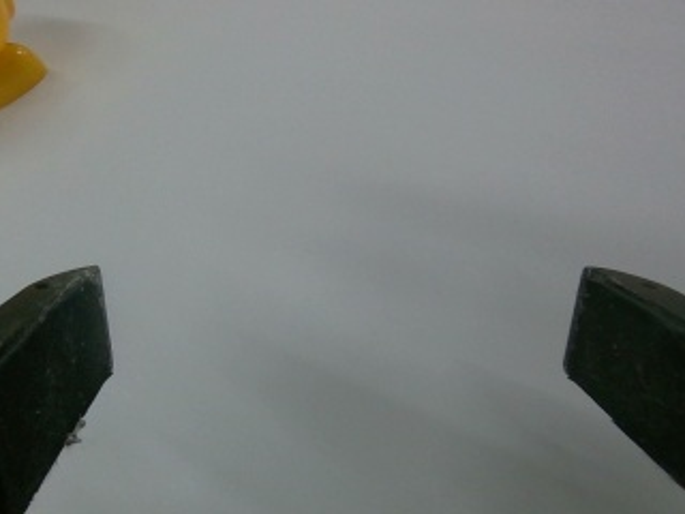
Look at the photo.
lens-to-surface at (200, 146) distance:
19 centimetres
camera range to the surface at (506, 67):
18 centimetres
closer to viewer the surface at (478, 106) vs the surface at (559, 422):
The surface at (559, 422)
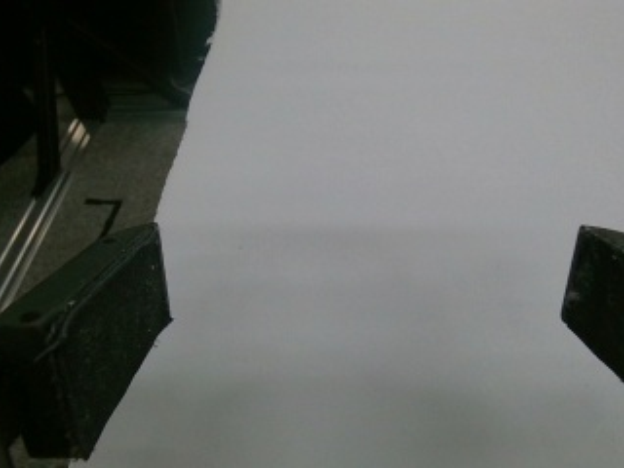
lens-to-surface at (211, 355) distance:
16 centimetres
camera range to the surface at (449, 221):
20 centimetres
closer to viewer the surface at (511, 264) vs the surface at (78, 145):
The surface at (511, 264)
